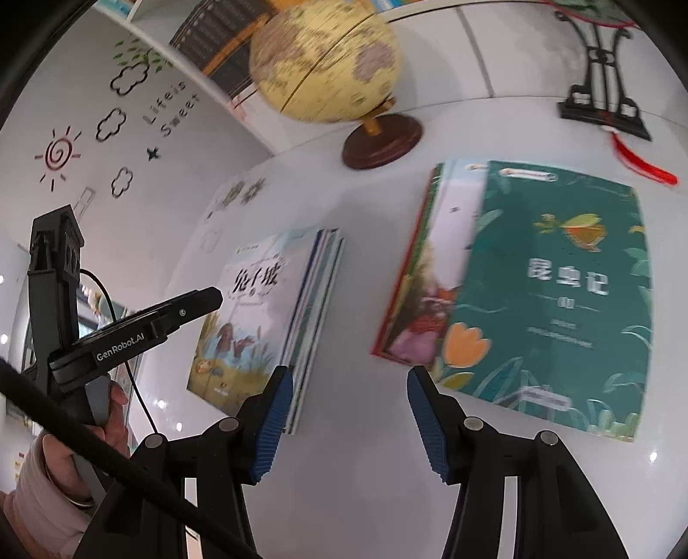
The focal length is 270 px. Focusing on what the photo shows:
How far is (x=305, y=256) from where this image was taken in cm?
27.9

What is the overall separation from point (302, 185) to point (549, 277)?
393mm

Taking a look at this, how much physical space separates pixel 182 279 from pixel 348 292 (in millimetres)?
496

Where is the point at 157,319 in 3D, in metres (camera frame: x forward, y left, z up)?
(0.122, 0.105, -0.020)

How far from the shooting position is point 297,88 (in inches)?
8.98

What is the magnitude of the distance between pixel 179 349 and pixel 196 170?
1.36 metres

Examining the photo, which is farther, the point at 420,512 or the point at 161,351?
the point at 161,351

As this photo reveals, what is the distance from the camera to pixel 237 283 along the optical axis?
33.0 centimetres

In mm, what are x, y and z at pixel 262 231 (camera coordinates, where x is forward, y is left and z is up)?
(434, 137, 83)

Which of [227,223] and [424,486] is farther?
[227,223]

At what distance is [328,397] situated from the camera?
0.23m

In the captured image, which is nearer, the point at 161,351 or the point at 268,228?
the point at 268,228

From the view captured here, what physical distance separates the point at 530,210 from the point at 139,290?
1583mm

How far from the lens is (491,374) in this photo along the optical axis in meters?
0.15

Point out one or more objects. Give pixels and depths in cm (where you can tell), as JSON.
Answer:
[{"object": "pale rabbit-cover book", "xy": [253, 308], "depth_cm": 28.7}, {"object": "black stand", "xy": [604, 110]}, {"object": "green insect-cover book", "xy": [556, 292], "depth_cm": 14.3}]

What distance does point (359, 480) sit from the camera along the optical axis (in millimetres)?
172

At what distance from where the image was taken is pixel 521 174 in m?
0.20

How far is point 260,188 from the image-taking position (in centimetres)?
53.9
